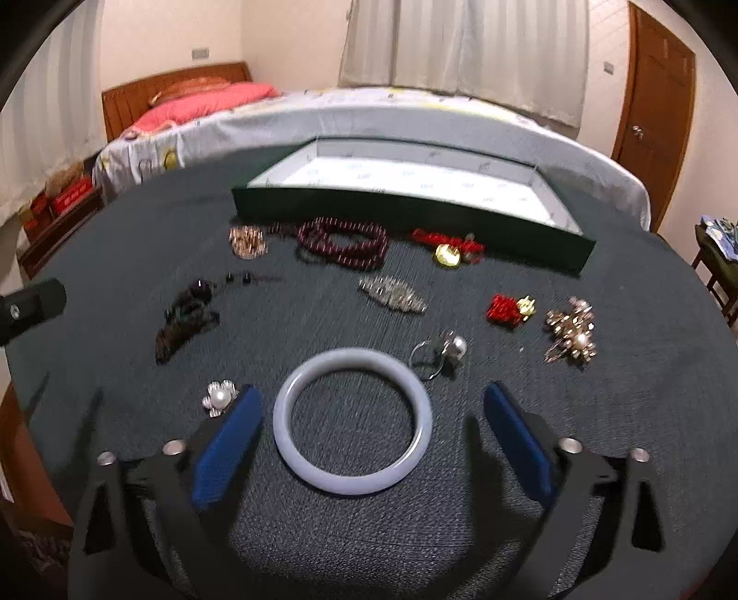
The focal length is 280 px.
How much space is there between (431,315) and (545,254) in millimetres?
123

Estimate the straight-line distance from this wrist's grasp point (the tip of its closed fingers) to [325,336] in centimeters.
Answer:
4.2

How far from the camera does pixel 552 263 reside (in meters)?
0.203

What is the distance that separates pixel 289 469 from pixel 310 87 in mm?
2302

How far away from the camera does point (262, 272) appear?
0.191m

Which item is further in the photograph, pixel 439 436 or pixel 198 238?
pixel 198 238

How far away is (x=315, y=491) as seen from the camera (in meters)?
0.097

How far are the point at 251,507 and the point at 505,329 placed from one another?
16.3 centimetres

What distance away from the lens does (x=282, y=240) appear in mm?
218

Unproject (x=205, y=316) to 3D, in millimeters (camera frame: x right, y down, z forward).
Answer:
(-105, 5, 155)

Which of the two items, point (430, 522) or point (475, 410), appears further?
point (475, 410)

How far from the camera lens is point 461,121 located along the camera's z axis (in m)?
0.475

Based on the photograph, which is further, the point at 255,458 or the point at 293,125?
the point at 293,125

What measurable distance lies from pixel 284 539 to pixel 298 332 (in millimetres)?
108

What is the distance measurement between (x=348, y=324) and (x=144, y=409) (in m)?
0.131

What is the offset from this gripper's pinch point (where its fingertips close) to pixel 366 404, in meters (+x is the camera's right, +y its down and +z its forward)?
(-0.004, 0.007, -0.004)

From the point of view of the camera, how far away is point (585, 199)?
1.202ft

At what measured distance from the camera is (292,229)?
22.5 centimetres

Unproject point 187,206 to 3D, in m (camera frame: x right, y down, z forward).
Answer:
(-0.232, -0.129, 0.281)

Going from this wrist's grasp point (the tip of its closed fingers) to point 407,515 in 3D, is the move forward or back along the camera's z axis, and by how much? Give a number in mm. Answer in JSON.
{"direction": "back", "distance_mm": 39}

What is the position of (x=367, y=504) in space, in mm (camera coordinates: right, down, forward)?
(-2, 77, 93)

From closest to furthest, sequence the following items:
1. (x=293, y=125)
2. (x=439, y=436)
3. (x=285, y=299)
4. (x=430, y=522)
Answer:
(x=430, y=522) < (x=439, y=436) < (x=285, y=299) < (x=293, y=125)

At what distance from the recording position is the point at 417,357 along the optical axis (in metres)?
0.144

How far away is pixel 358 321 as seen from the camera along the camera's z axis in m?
0.160

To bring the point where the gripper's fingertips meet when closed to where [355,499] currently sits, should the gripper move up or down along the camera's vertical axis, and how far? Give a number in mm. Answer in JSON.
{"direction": "down", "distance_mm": 39}

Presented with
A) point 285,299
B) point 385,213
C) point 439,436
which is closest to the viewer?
point 439,436

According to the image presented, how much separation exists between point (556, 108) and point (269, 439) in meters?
2.162
